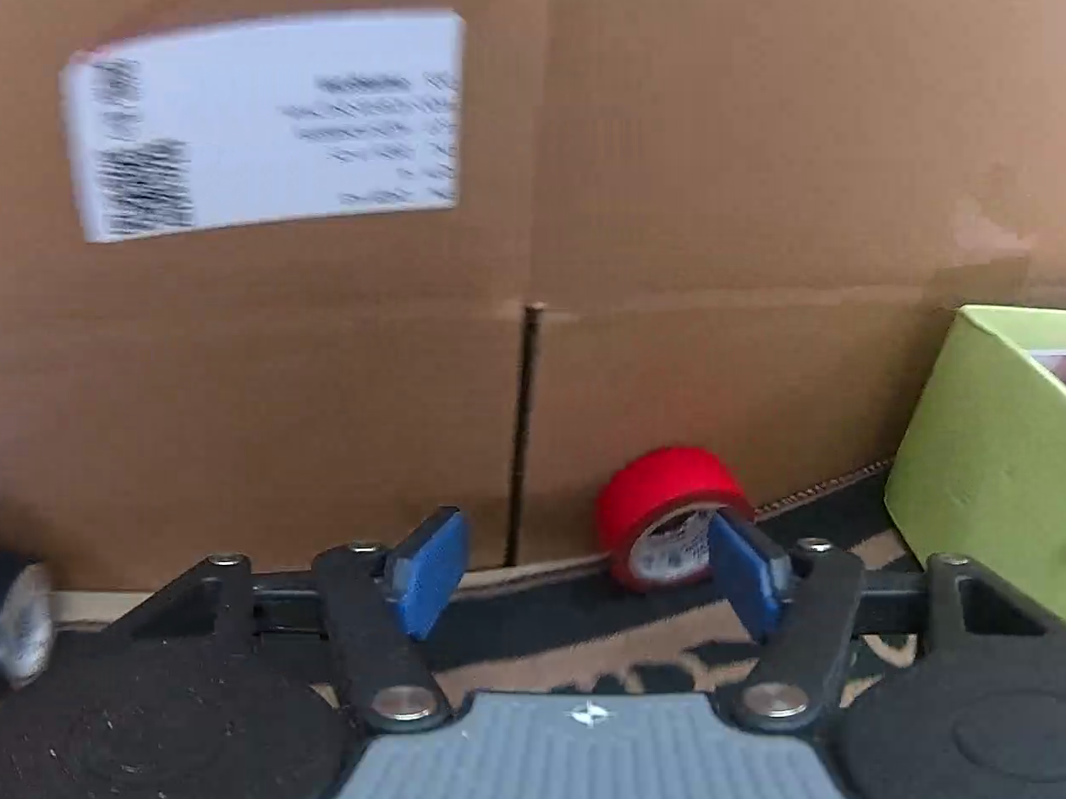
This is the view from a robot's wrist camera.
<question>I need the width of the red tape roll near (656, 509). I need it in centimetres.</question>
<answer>Approx. 4.3 centimetres</answer>
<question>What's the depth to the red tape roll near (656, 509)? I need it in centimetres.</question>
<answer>Approx. 17.5 centimetres</answer>
